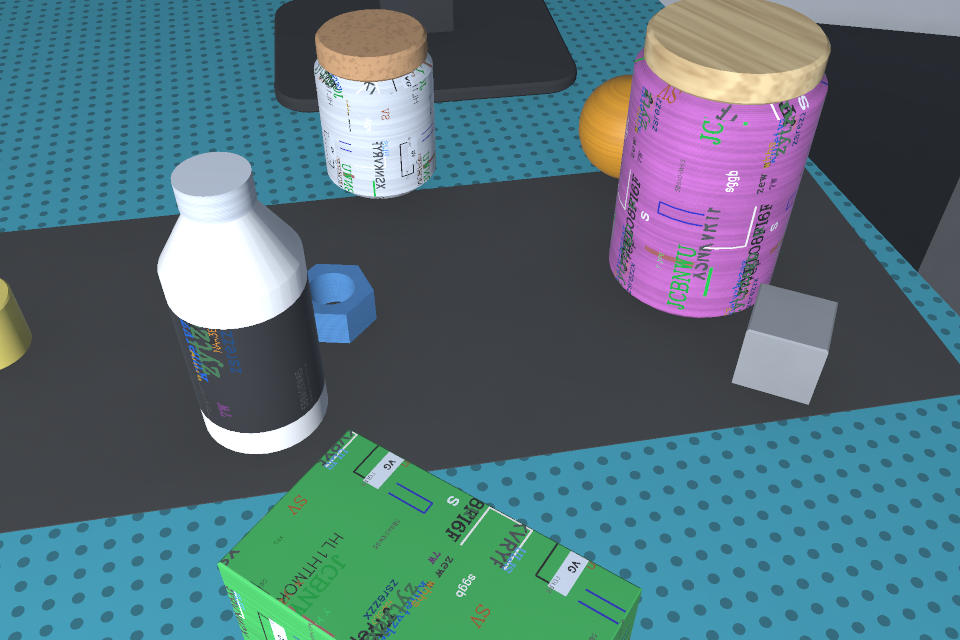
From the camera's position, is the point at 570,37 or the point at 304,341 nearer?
the point at 304,341

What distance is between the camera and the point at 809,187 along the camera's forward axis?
569mm

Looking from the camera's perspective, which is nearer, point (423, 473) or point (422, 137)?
point (423, 473)

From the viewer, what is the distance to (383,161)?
53.2cm

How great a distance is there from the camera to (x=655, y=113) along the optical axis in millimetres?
413

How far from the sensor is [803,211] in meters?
0.55

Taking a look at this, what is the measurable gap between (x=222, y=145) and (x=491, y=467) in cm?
31.9

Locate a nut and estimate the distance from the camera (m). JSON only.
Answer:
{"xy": [346, 313], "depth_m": 0.452}

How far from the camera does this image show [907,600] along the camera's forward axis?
1.190 ft

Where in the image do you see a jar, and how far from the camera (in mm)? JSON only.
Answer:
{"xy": [715, 151], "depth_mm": 405}

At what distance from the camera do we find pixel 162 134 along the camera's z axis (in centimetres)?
61.1

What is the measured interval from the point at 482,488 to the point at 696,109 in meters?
0.19

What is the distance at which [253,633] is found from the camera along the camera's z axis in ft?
1.03

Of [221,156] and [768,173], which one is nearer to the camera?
[221,156]

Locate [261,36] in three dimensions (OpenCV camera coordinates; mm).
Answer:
(-173, -225, 716)

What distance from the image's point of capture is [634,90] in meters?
0.43

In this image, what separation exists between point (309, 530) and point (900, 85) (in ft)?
8.49

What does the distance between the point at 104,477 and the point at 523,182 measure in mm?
302

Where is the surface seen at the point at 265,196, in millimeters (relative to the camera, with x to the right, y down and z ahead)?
(-133, -77, 560)
